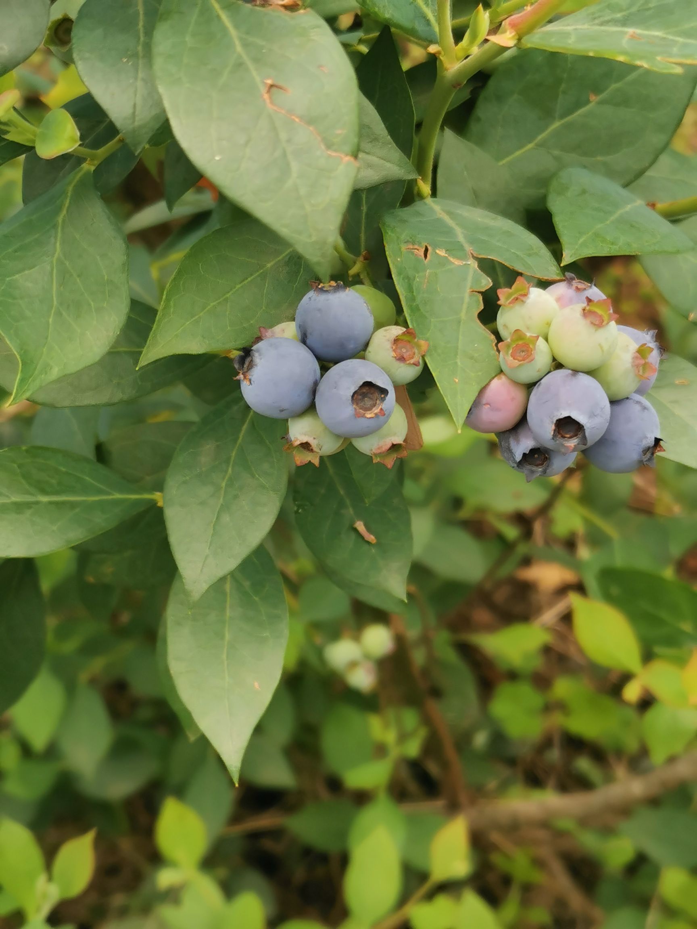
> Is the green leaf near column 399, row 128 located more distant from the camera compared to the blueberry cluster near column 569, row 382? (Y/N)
Y
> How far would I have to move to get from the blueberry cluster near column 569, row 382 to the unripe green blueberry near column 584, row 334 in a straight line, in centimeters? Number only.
0.9
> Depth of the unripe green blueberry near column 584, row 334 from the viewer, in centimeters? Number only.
21.2
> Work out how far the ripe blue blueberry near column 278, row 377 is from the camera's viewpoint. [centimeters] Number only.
21.3
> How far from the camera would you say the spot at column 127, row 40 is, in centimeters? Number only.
22.1
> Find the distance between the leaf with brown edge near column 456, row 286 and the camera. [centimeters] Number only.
21.9
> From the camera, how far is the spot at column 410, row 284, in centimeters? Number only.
21.8
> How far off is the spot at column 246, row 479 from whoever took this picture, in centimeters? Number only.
24.5
